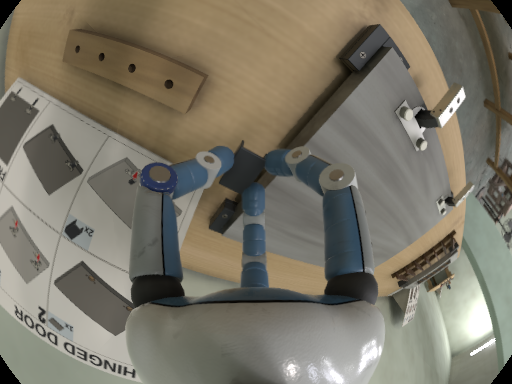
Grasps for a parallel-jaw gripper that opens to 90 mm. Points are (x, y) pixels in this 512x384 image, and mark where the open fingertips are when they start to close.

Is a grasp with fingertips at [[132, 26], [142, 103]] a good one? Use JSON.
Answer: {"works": true}

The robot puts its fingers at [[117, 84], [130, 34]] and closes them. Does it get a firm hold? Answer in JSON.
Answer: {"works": true}

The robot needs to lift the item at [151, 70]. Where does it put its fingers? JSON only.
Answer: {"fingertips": [[116, 86], [134, 32]]}

